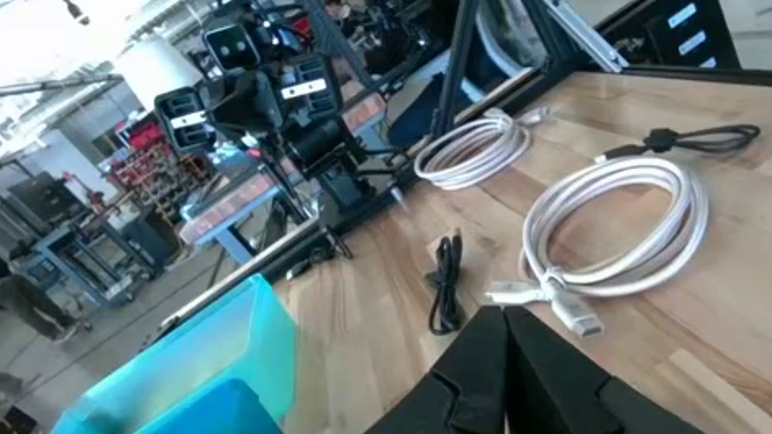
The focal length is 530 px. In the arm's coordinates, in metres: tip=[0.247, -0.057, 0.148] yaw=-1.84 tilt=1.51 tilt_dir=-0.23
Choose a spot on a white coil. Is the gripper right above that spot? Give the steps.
White coil: at (620, 228)
Spot straight below the gripper: below the image
Gap right in the image ≈ 0.049 m
Gap up in the image ≈ 0.279 m
Image right, in the arm's axes = (cos(yaw), sin(yaw)) = (cos(-1.84), sin(-1.84)) = (-0.266, -0.964)
Image up, in the arm's axes = (-sin(yaw), cos(yaw)) = (0.964, -0.266)
Move = gap right × image right + gap up × image up = 0.049 × (-0.266, -0.964) + 0.279 × (0.964, -0.266) = (0.256, -0.121) m
Goal = tip + move = (0.247, -0.057) + (0.256, -0.121) = (0.503, -0.178) m
Length of the move = √(0.256² + (-0.121)²) = 0.283 m
Lined up (within 0.02 m)? 0.283 ≥ 0.02, so no
